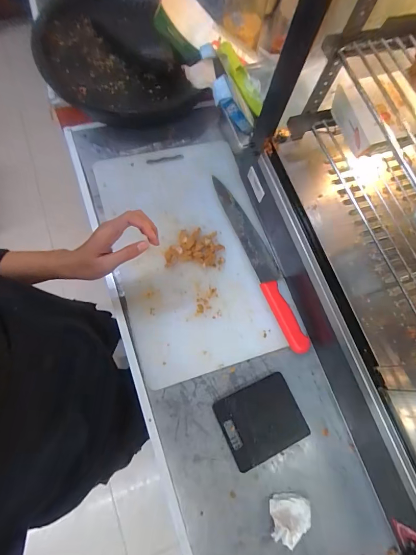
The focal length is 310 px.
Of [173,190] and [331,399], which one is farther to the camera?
[173,190]

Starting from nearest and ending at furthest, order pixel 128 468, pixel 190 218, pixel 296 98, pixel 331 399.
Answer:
pixel 296 98 → pixel 331 399 → pixel 190 218 → pixel 128 468

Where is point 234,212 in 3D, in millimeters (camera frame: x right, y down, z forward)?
(51, -127, 613)

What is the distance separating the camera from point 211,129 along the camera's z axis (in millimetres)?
657

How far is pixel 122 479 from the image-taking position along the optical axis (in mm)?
693

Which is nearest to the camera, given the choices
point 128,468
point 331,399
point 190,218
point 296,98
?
point 296,98

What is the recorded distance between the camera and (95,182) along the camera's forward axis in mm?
571

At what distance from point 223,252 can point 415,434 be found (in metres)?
0.40

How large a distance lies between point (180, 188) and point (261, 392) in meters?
0.40

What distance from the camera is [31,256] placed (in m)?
0.40

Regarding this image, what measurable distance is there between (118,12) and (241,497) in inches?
36.23

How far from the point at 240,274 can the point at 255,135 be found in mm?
249

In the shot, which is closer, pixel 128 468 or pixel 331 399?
pixel 331 399

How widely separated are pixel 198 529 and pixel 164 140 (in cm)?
65.7

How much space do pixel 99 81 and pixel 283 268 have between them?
19.64 inches

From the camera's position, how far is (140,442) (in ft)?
2.43

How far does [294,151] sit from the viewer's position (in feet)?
1.83

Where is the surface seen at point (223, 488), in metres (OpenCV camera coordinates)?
(0.022, 0.307, 0.460)

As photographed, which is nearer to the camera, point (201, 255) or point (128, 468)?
point (201, 255)

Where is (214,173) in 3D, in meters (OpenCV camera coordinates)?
(0.013, -0.210, 0.632)

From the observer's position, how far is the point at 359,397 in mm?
537

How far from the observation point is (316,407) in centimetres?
52.6

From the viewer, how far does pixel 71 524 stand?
61.5 cm
